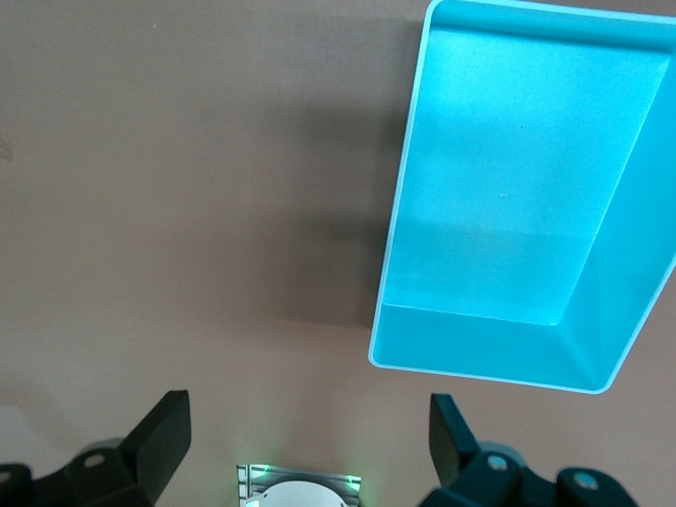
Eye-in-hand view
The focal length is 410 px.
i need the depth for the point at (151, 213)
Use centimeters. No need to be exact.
46cm

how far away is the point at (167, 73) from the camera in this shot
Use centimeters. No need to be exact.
40cm

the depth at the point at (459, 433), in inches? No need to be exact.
5in

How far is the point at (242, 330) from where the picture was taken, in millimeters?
526mm

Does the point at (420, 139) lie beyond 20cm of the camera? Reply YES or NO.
YES

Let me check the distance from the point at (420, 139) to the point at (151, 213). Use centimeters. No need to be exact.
31cm

